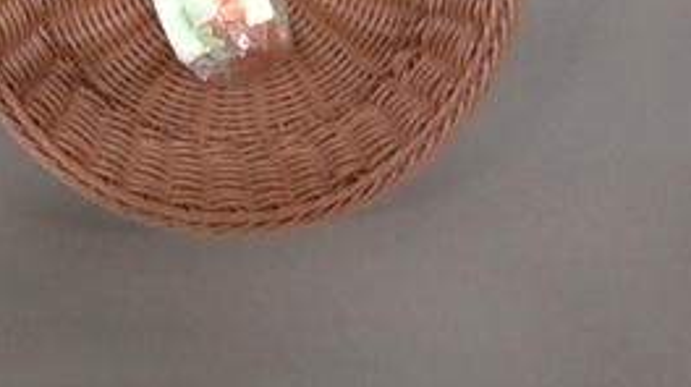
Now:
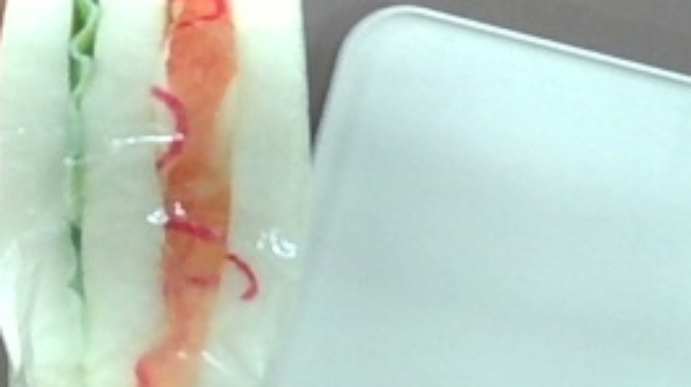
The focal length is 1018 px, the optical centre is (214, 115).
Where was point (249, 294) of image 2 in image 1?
moved
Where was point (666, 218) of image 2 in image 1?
out of view
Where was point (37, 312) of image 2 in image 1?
moved
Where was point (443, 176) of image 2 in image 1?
out of view
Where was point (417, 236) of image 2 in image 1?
out of view
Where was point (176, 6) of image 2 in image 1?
out of view
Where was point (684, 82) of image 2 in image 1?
out of view
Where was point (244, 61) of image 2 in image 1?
out of view
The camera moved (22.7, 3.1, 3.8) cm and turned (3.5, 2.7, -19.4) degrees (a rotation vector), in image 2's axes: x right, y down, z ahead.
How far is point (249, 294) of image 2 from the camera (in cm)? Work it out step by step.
Same point in image 1: it moved, so can't triangulate
Depth ≈ 13.5 cm
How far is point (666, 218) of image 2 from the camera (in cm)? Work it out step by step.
Same point in image 1: out of view, so can't triangulate
Depth ≈ 53.5 cm
